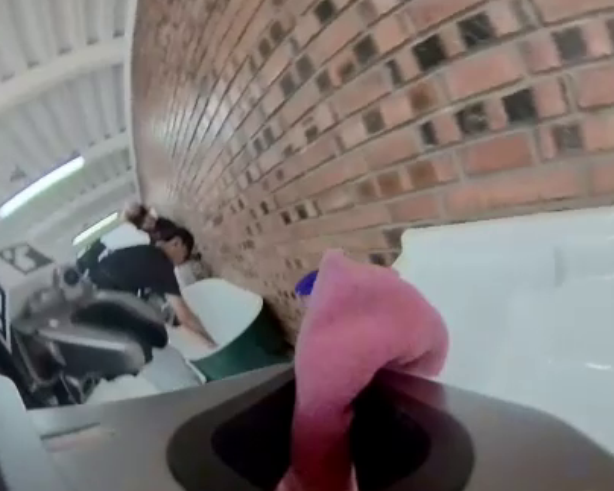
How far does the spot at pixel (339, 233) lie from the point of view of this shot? Roughly 24.8 in.
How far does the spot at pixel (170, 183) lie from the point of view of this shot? Roughly 69.4 in.
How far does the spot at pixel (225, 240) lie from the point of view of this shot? Roughly 55.2 in.
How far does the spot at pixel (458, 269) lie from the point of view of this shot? Roughly 12.2 in.
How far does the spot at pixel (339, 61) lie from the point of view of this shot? Roughly 14.8 in.
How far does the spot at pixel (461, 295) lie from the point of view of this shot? Roughly 10.8 in.
